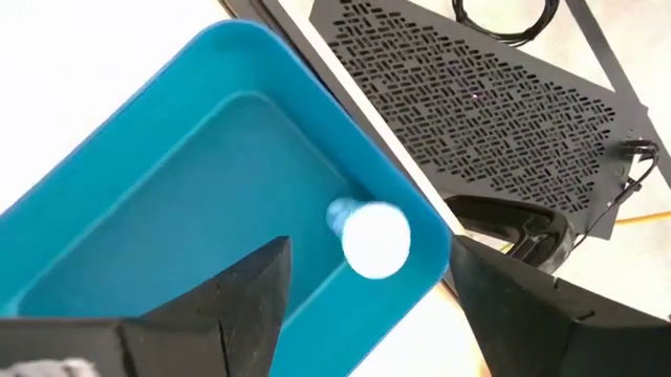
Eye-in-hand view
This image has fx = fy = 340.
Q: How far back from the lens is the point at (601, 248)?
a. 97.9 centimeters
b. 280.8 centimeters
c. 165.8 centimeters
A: a.
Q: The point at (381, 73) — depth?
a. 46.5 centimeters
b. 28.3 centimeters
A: a.
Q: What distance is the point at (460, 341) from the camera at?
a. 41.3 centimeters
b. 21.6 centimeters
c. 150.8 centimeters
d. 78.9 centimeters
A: b.
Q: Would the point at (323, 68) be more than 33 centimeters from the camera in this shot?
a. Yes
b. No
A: b.
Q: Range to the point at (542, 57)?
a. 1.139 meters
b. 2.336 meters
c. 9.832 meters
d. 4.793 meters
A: a.
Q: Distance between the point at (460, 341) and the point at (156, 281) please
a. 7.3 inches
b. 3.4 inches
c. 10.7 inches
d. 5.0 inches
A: a.
